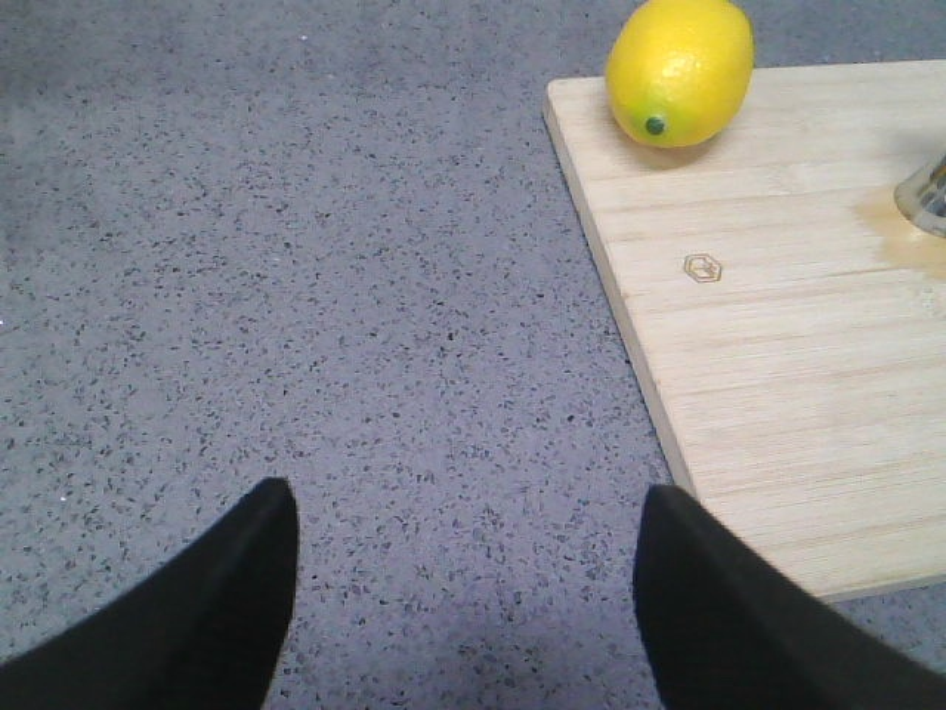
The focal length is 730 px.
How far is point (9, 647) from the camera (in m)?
0.233
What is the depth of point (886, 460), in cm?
27.4
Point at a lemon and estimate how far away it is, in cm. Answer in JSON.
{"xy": [677, 73], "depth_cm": 32.1}
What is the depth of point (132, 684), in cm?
6.3
